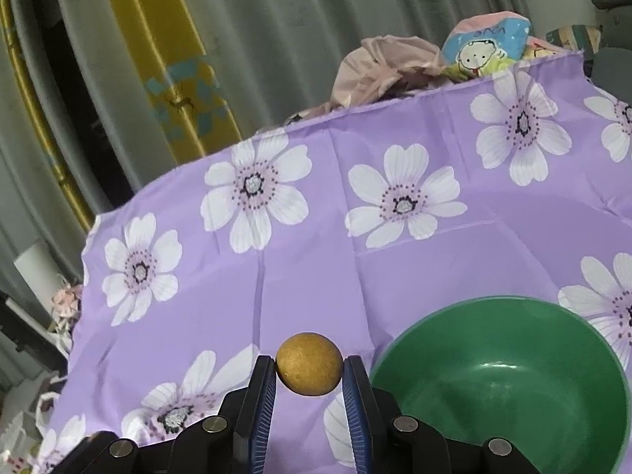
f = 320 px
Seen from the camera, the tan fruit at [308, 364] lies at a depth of 11 cm.
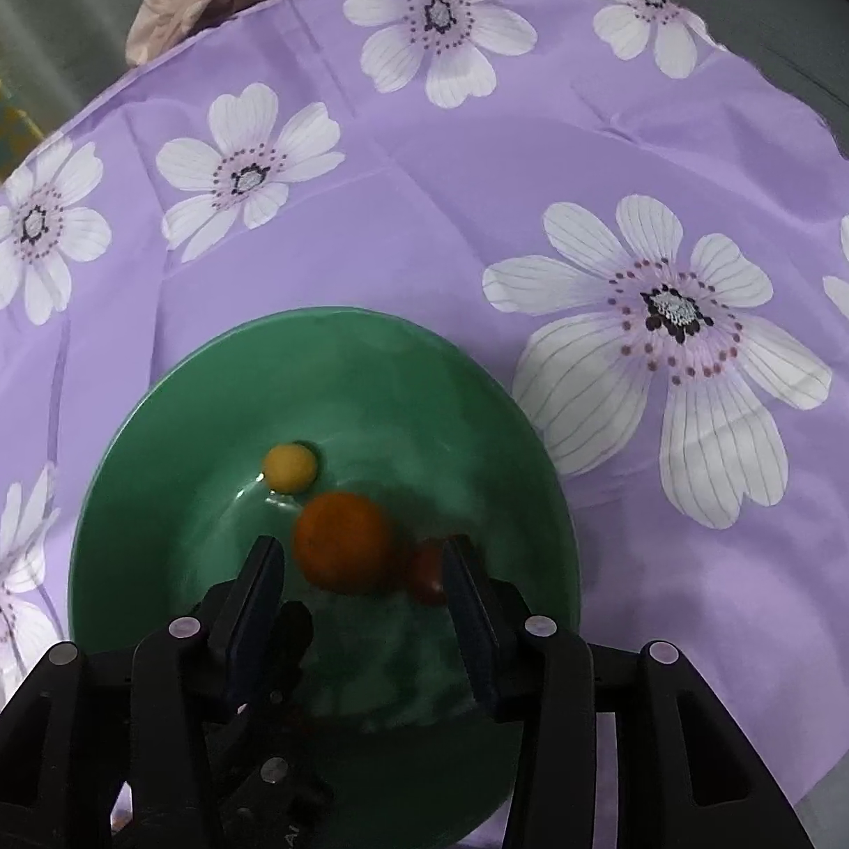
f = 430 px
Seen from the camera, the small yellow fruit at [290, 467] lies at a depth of 20 cm.
